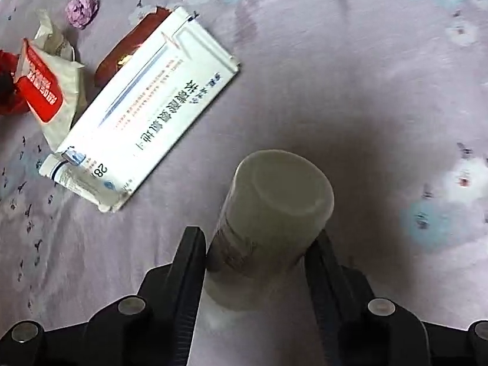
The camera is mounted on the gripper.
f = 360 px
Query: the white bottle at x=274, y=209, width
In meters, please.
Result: 0.027 m
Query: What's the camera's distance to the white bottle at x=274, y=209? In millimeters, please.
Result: 90 mm
